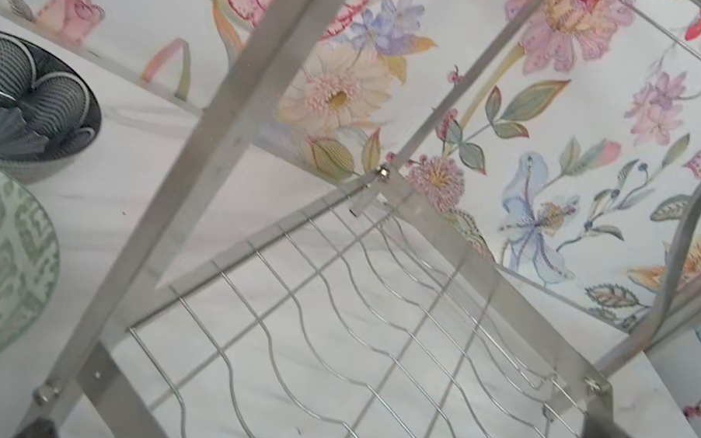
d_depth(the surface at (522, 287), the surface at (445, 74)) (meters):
0.134
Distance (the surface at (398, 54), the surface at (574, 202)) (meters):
0.342
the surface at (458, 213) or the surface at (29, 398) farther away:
surface at (458, 213)
